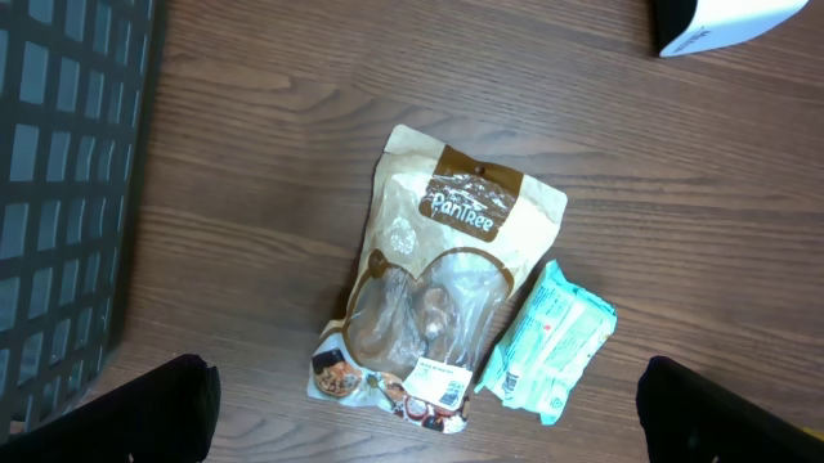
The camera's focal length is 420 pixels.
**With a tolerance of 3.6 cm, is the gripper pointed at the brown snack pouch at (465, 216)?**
no

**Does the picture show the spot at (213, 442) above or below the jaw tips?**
below

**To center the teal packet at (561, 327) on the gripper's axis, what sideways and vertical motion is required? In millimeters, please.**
120 mm right / 145 mm down

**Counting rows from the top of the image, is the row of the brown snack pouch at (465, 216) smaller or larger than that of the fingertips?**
smaller

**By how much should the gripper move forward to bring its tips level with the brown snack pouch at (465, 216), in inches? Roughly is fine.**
roughly 9 in

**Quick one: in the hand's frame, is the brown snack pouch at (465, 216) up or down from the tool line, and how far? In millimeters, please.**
64 mm down

